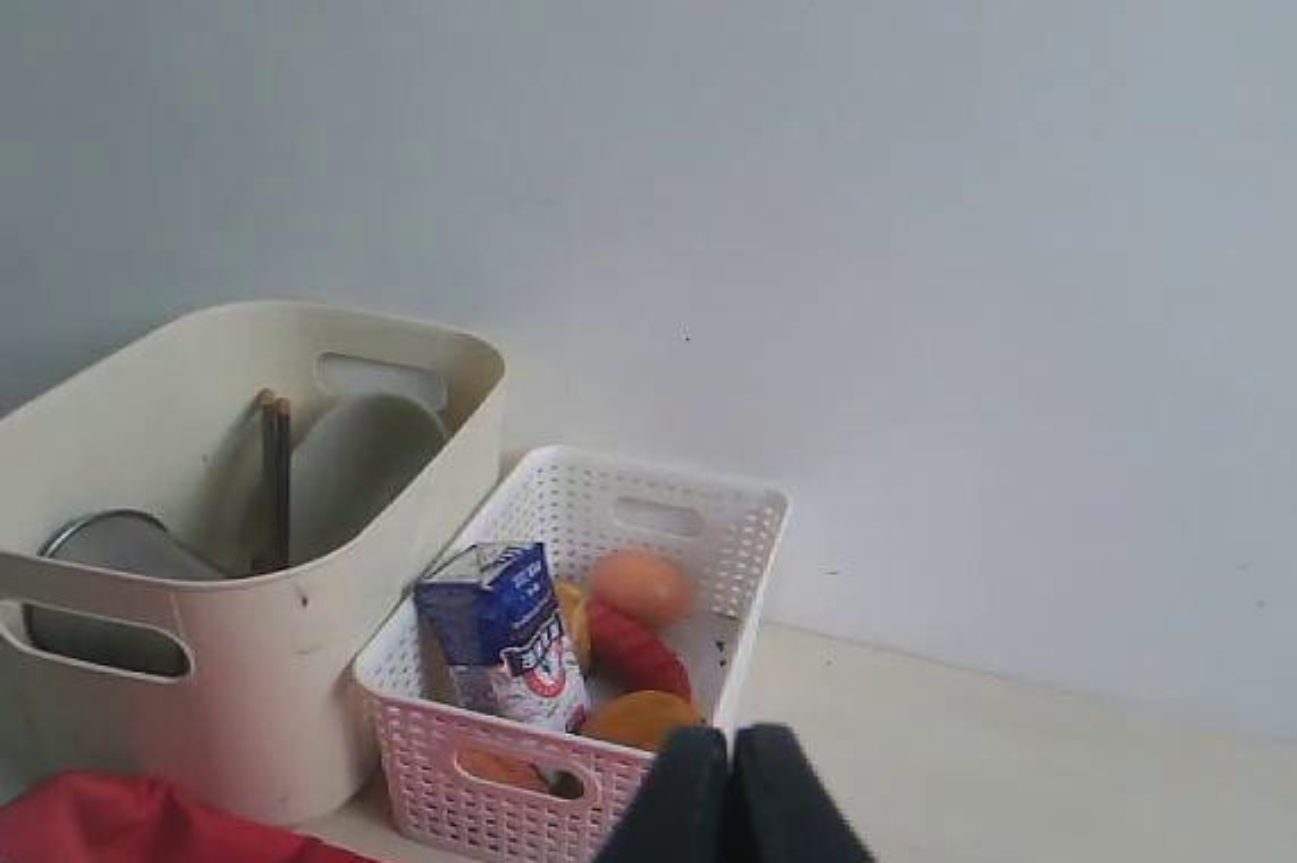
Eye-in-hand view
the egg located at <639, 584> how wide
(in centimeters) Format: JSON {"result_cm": 3.6}
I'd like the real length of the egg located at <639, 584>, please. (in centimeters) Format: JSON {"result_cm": 5.7}
